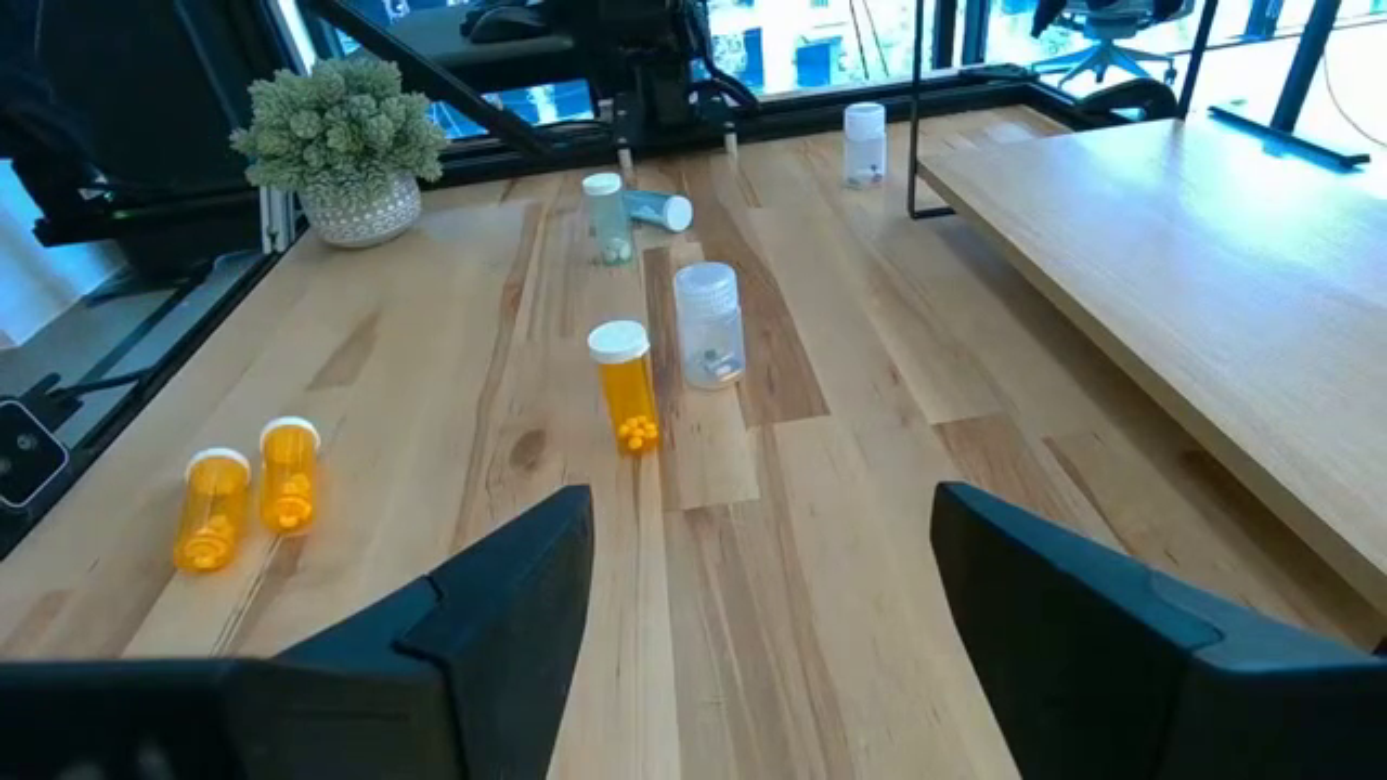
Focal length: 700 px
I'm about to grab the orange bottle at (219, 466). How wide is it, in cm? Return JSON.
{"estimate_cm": 2.7}
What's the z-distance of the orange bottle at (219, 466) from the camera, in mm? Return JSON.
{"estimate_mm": 335}
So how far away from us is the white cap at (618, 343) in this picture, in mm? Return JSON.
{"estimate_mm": 314}
